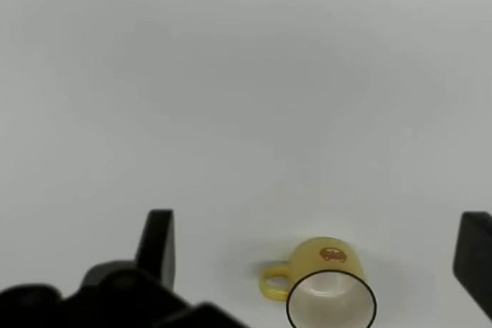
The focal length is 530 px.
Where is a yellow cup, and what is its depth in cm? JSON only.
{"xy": [330, 298], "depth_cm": 63.2}
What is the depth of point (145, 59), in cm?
57.7
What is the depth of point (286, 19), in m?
0.547
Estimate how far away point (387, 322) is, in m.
0.671
